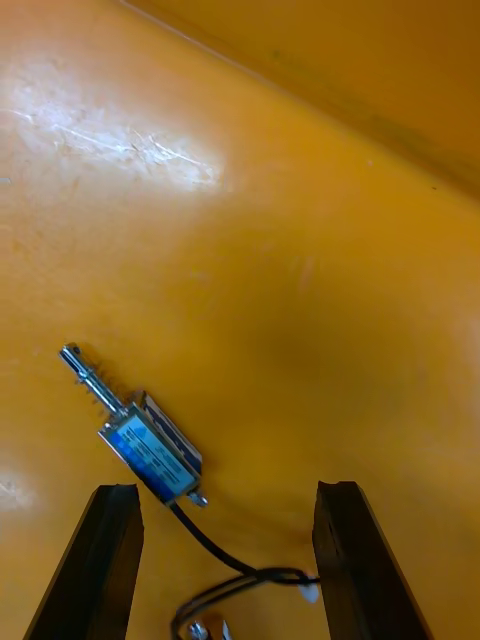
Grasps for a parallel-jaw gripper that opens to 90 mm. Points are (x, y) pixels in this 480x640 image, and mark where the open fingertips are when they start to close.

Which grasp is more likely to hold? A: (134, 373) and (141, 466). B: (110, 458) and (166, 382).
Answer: B

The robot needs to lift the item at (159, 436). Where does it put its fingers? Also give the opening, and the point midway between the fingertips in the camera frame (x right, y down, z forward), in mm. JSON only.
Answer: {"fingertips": [[84, 445], [176, 371]], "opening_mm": 36, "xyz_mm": [-30, 30, 119]}

